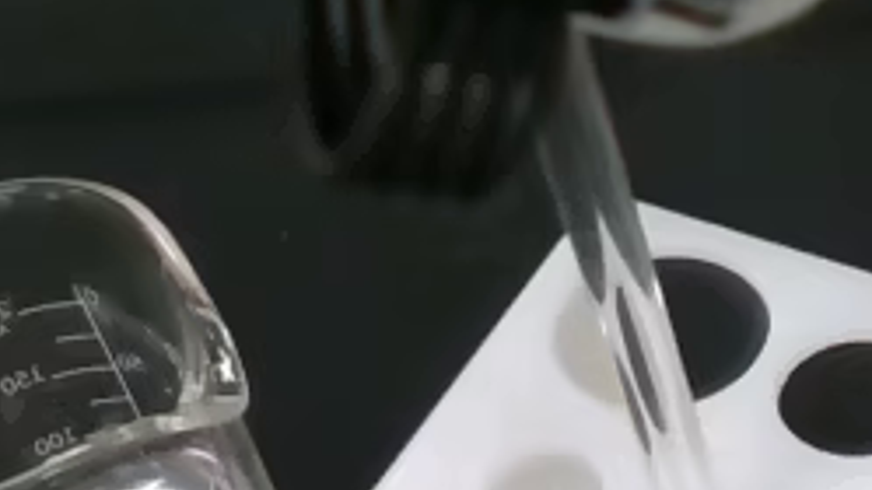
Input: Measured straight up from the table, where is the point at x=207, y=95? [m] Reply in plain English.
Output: It's 0.00 meters up.
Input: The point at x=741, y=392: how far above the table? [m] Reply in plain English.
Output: Its height is 0.09 meters.
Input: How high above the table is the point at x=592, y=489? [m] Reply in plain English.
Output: Its height is 0.09 meters.
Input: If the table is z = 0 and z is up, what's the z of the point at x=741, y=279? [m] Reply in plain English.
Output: It's 0.09 meters up.
